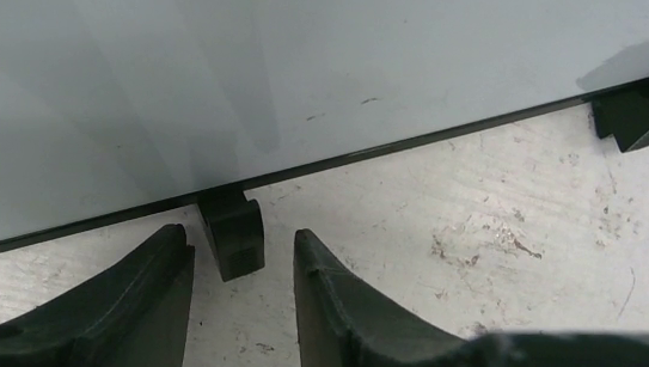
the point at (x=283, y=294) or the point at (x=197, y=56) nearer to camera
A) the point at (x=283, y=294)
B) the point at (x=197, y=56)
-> B
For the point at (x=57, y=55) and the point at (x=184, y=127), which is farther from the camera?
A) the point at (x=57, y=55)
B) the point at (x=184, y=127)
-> B
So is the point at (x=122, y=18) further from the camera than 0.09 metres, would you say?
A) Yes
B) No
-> B
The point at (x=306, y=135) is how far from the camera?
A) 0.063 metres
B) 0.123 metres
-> B
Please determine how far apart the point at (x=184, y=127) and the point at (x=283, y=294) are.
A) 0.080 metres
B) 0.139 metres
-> A
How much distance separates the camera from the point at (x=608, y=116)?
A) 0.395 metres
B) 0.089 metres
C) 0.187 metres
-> C
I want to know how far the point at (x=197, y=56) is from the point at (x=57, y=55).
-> 0.022 metres
